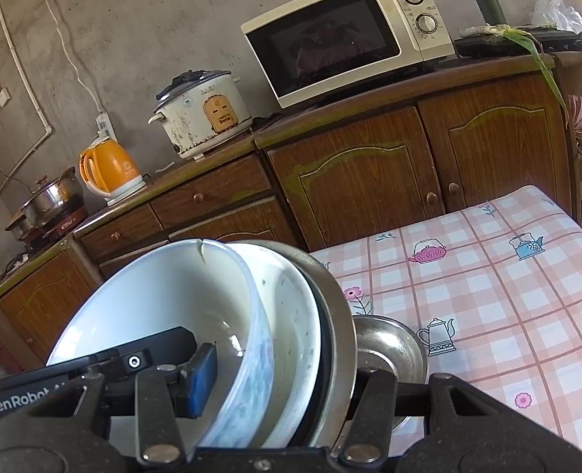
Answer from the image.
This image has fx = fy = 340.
The z-distance from the camera to the spot at pixel <480, 55> is 23 inches.
The depth of the spot at pixel <184, 31> exceeds that of the spot at pixel <353, 256> by 16 inches.
The direct distance between the spot at pixel <251, 21> and the spot at pixel <526, 177> works out to 26 inches.
In camera coordinates, the spot at pixel <497, 76> has a depth of 20 inches.
Seen from the camera, the spot at pixel <526, 177> lies at a depth of 23 inches.
Seen from the camera, of the spot at pixel <132, 71> and the spot at pixel <251, 21> the further one is the spot at pixel <132, 71>.
